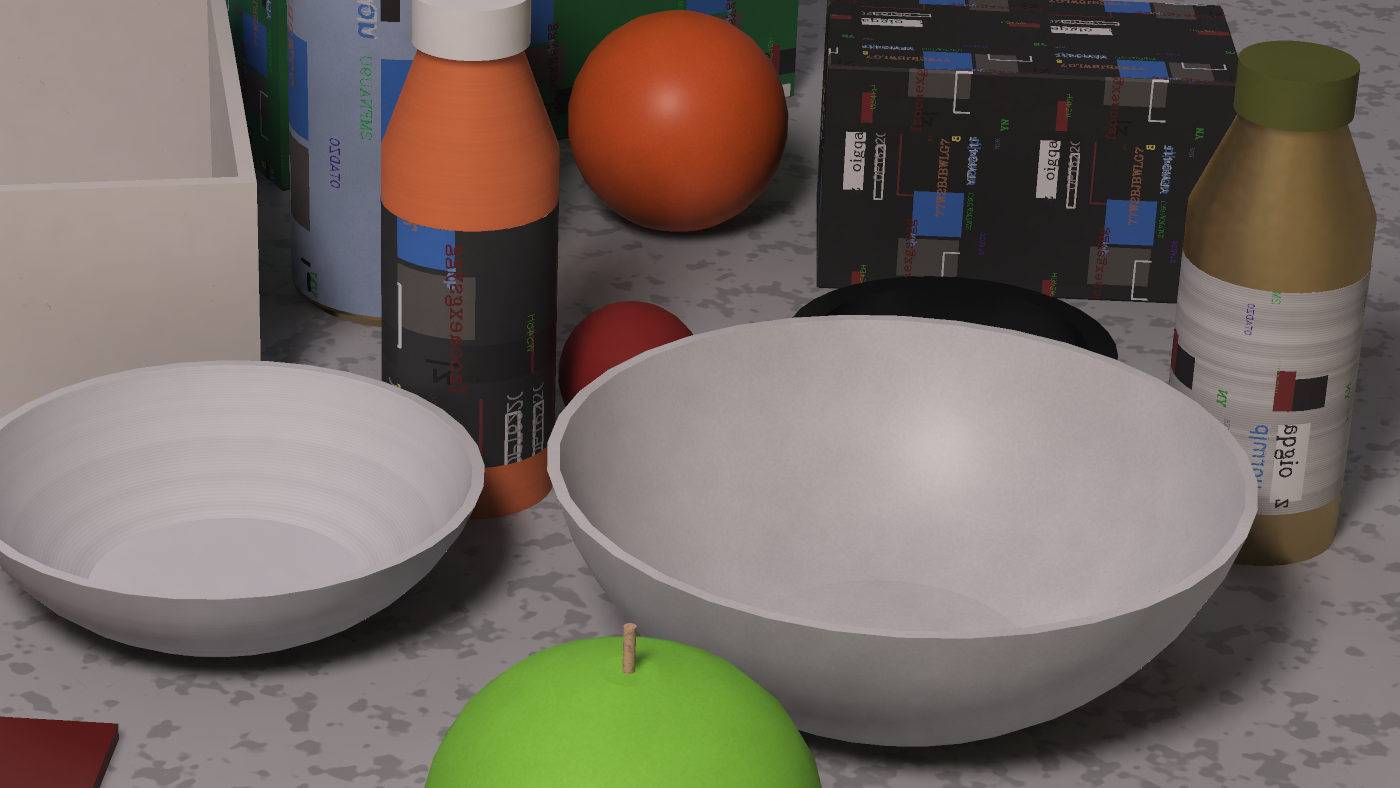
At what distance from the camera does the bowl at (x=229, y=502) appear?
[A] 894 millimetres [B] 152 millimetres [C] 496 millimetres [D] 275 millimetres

A

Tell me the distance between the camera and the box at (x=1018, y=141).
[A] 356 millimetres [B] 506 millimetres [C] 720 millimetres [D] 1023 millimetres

D

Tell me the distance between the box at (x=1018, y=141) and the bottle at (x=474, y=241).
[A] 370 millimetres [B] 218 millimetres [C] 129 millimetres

B

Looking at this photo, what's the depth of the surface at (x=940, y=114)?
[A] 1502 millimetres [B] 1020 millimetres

B

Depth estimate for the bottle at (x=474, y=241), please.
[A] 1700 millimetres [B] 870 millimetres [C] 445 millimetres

B

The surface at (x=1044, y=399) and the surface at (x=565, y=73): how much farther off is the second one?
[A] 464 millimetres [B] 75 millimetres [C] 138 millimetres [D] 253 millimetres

D

